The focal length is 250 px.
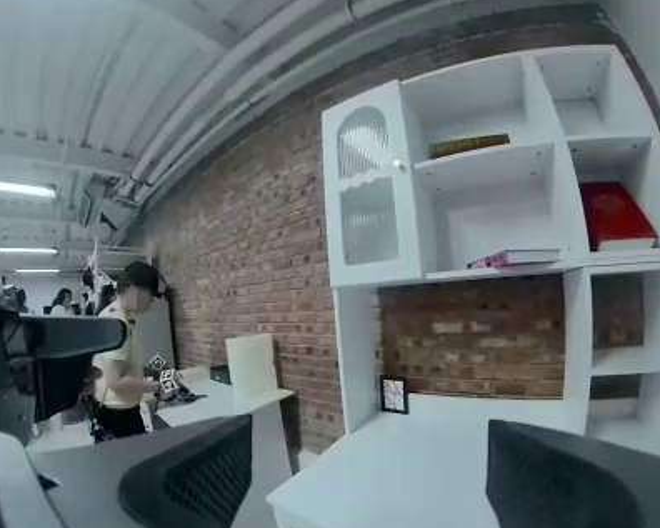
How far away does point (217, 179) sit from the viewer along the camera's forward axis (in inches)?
76.14

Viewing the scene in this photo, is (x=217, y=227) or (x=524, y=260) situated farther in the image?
(x=217, y=227)

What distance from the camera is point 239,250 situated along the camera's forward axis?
1.663 m

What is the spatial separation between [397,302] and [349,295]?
254 millimetres

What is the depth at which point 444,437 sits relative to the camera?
62.7 cm

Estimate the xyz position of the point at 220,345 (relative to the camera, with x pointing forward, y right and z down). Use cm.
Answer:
(175.2, -81.6, 57.8)

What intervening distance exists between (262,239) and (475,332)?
1.247 m

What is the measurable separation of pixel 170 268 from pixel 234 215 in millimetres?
1187

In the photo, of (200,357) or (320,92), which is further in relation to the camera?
(200,357)

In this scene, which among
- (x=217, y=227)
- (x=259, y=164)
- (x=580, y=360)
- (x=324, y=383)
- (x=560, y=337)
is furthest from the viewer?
(x=217, y=227)

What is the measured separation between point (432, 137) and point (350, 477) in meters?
1.167

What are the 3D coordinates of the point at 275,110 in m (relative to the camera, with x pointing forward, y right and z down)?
(1.598, -0.375, -1.021)

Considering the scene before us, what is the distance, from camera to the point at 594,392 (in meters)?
0.497

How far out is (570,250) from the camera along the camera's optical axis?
18.22 inches

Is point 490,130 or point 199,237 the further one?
point 199,237

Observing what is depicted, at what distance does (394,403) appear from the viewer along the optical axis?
862 mm

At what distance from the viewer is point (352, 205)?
785mm

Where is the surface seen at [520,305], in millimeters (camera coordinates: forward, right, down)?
(714, 655, 128)

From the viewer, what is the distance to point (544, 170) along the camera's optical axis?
0.593 metres

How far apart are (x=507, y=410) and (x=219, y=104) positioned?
2213 mm

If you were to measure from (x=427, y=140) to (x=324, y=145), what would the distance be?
1.307 feet

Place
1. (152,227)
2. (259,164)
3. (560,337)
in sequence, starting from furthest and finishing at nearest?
(152,227)
(259,164)
(560,337)

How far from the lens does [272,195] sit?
1505 mm
